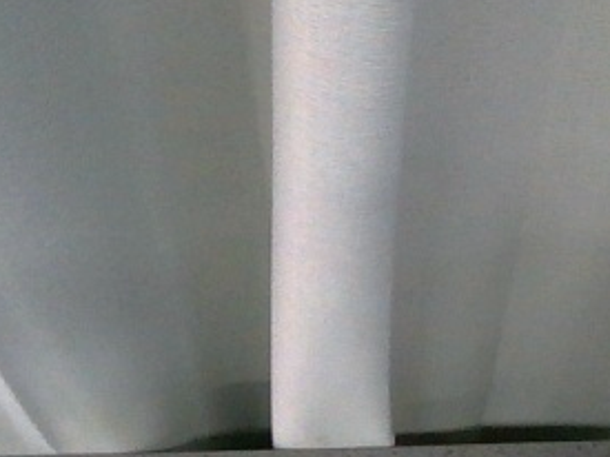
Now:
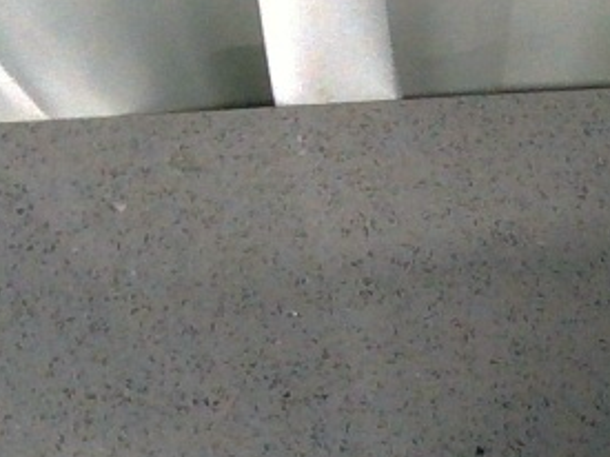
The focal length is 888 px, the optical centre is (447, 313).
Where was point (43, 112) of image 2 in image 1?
[50, 446]
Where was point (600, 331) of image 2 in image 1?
out of view
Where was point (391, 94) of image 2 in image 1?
[385, 441]
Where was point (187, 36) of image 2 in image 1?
[198, 382]
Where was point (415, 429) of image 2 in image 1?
out of view
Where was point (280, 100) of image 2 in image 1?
[279, 444]
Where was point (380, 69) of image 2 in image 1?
[377, 422]
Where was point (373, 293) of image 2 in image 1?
out of view
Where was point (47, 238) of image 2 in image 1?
out of view
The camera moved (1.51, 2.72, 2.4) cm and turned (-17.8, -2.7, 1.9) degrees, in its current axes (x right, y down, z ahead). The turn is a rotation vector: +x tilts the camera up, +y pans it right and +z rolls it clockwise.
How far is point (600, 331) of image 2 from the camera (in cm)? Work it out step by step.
In image 1: out of view, so can't triangulate
Estimated depth ≈ 34.6 cm
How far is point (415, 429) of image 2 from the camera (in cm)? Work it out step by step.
In image 1: out of view, so can't triangulate
Estimated depth ≈ 32.5 cm
